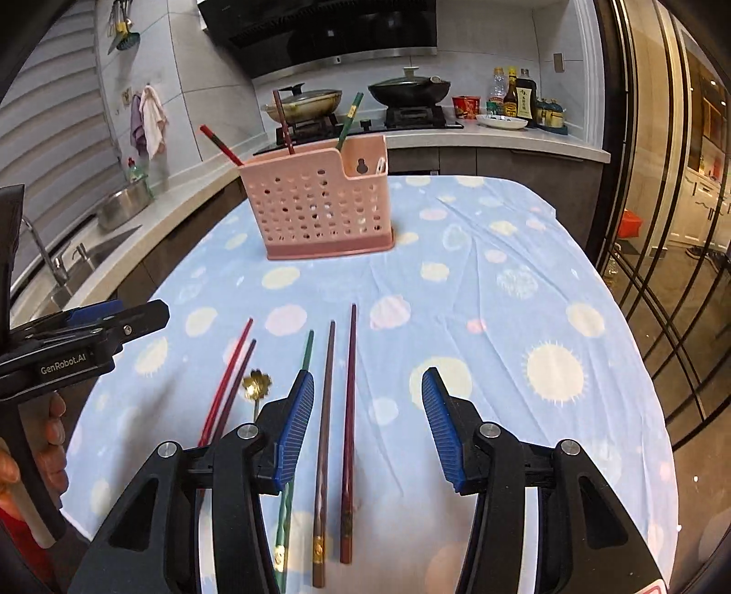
Input: is the spot at (532, 436) nearer to camera compared to the spot at (234, 322)
[A] No
[B] Yes
Output: [B] Yes
Input: is the spot at (274, 260) nearer to camera compared to the spot at (505, 171)
[A] Yes
[B] No
Output: [A] Yes
Input: is the spot at (251, 172) nearer to camera compared to the spot at (336, 75)
[A] No
[B] Yes
Output: [B] Yes
